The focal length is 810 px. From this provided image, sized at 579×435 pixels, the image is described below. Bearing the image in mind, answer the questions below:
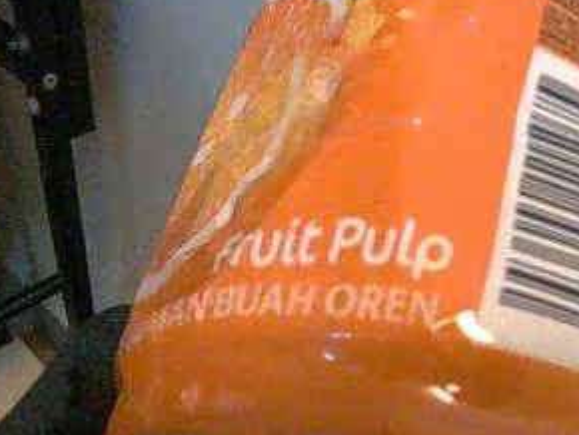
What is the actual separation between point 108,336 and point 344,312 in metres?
0.034

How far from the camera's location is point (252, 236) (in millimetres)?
64

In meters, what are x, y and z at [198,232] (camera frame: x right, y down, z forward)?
(-0.008, 0.001, 0.070)

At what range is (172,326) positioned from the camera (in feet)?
0.212

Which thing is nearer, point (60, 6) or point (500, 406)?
point (500, 406)

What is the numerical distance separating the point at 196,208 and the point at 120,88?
20.87 inches

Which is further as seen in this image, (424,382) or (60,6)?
(60,6)

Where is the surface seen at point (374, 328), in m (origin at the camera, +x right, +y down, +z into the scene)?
(0.006, 0.008, 0.056)

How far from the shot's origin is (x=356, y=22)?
0.075 metres

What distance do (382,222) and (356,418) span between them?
0.57 inches

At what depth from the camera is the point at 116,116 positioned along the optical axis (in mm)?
609

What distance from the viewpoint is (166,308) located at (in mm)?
67

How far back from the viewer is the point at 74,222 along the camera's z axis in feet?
2.076

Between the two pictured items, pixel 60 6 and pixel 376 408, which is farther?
pixel 60 6

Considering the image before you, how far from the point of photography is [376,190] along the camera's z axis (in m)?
0.062

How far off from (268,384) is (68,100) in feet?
1.746

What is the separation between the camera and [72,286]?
66.8cm

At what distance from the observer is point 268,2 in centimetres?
9.5

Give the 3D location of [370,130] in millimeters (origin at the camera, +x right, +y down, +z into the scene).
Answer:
(6, -7, 65)
